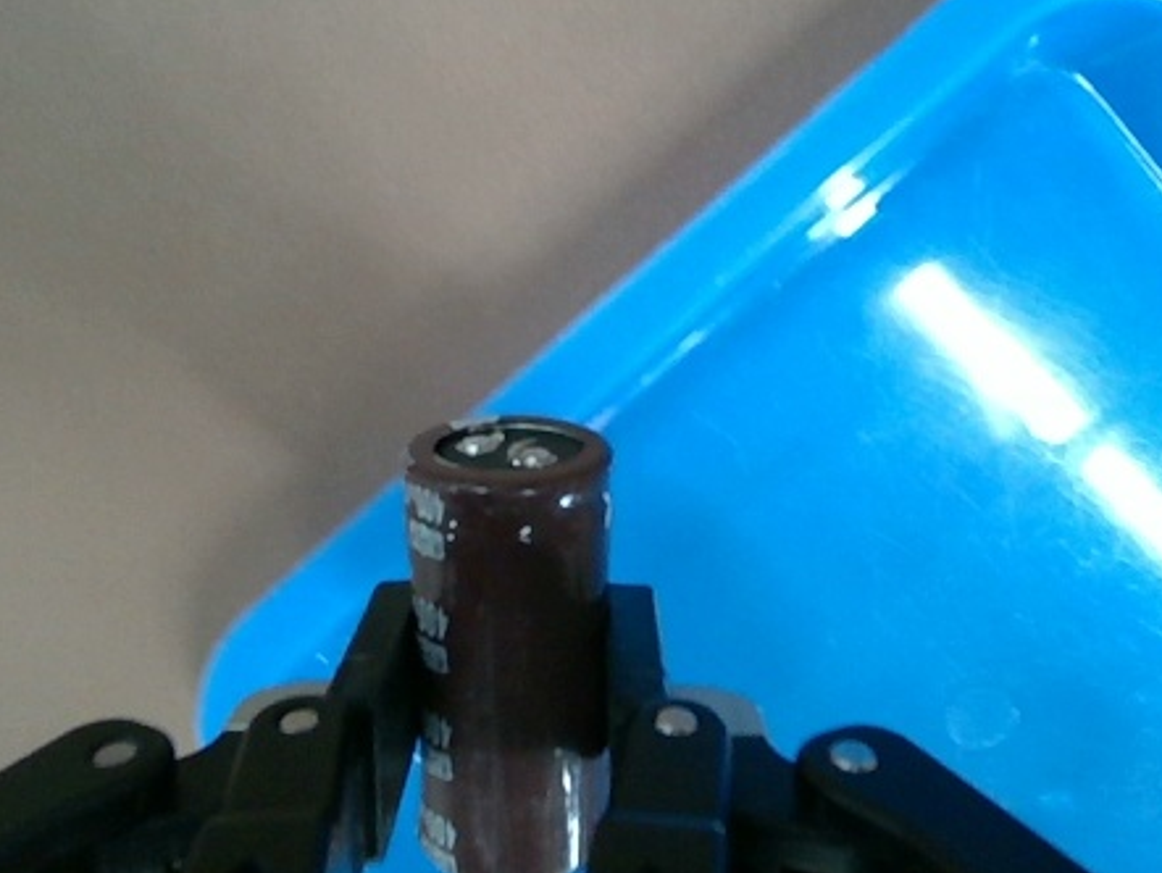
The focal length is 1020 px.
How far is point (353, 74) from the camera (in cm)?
22.2
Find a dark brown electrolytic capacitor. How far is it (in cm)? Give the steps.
Location: (506, 495)
Edges: (421, 653), (603, 653)
Size in the image = 603 − 421 = 182 px
Physical size ≈ 2.6 cm
Distance from the camera = focal length × physical size / size in the image = 1020 × 2.6 / 182 = 14.6 cm
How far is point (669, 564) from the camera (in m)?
0.23
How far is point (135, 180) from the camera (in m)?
0.23
